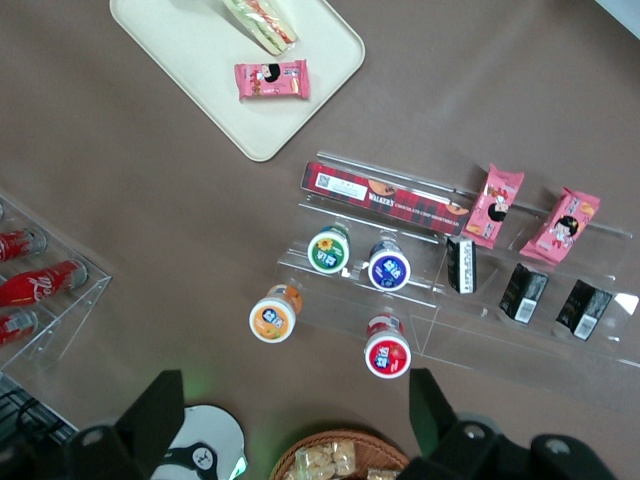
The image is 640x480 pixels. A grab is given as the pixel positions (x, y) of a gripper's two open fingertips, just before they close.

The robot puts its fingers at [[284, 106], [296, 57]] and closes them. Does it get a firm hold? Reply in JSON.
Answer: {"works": true}

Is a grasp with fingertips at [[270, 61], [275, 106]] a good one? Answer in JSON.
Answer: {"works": true}

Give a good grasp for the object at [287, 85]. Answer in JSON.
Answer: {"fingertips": [[270, 56], [277, 111]]}

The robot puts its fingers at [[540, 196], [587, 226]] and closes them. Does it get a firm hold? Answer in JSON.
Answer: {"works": true}

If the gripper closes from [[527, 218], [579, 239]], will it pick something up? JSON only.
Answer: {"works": true}

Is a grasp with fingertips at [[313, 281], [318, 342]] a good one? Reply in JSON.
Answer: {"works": false, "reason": "misses"}

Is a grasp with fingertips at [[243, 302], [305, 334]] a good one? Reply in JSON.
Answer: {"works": true}

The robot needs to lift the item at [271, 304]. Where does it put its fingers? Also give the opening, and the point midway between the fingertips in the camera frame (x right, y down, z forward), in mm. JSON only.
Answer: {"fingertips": [[252, 296], [301, 328]], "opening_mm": 75, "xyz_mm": [-60, 92, 492]}

